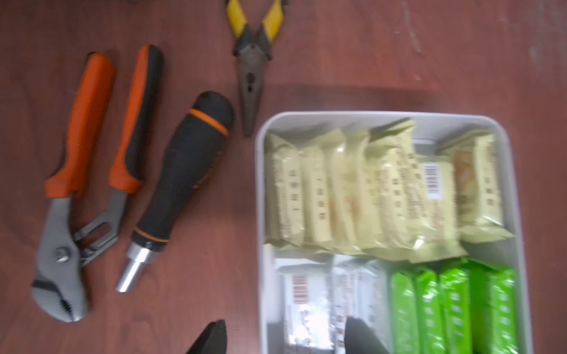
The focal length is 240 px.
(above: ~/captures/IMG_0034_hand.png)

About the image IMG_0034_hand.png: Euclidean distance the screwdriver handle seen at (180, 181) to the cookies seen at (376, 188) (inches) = 5.6
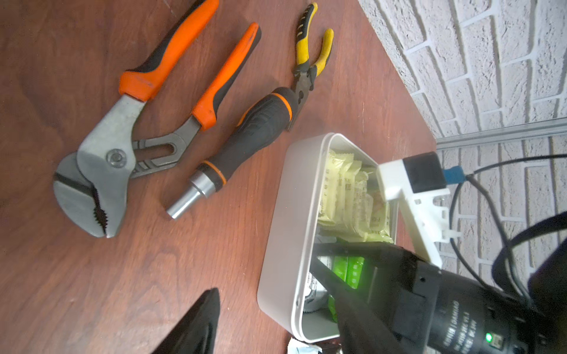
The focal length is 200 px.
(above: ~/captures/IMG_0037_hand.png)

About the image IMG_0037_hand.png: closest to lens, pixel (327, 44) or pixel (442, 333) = pixel (442, 333)
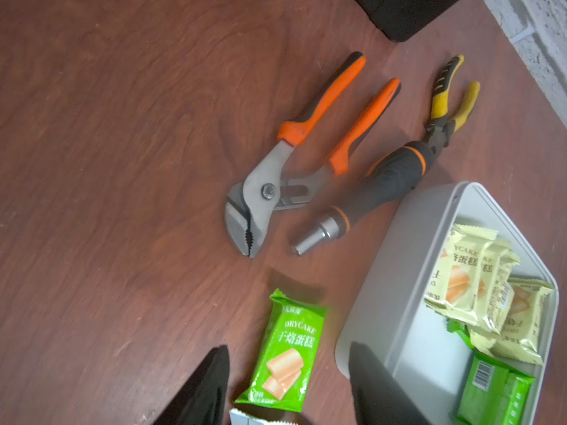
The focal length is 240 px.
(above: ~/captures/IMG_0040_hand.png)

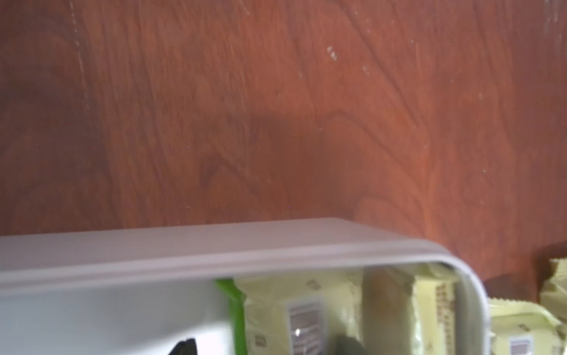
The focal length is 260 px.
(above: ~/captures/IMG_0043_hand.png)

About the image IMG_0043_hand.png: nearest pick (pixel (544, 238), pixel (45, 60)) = pixel (45, 60)
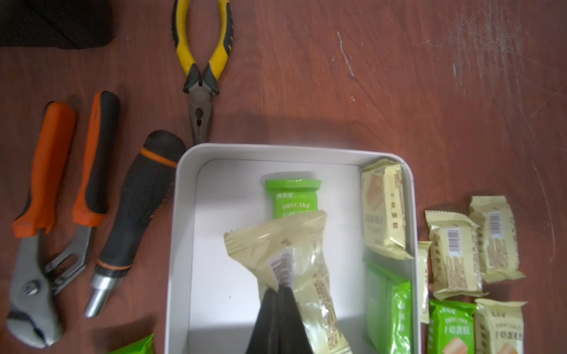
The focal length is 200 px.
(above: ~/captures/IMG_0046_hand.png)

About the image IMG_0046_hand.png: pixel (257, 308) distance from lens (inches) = 7.5
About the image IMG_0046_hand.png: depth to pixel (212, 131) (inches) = 8.0
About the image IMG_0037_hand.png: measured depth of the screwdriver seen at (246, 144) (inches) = 6.6
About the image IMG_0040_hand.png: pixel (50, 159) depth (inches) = 5.5
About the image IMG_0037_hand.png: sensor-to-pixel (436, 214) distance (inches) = 6.4
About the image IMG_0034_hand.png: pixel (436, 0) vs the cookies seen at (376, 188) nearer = cookies seen at (376, 188)
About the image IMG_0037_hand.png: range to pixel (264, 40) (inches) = 8.5
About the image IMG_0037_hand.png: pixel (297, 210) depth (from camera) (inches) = 7.6
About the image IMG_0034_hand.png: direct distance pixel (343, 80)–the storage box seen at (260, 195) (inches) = 5.5
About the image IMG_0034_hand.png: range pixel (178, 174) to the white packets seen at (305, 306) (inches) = 5.3
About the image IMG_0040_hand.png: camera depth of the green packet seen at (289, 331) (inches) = 6.6
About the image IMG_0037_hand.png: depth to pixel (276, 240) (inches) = 8.0
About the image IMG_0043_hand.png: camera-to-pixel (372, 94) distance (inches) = 5.3
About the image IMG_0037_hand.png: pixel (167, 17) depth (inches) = 6.1
